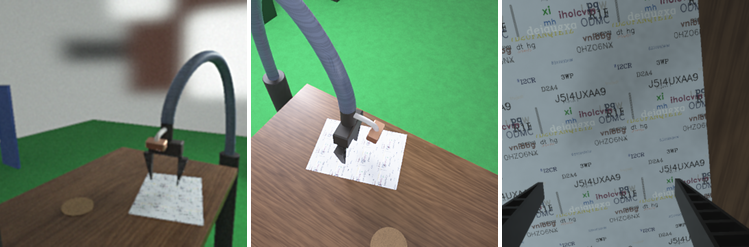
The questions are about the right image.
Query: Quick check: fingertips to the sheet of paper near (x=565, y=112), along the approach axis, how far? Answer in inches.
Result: Approximately 1.0 in
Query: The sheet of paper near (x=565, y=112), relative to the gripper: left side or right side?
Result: Left
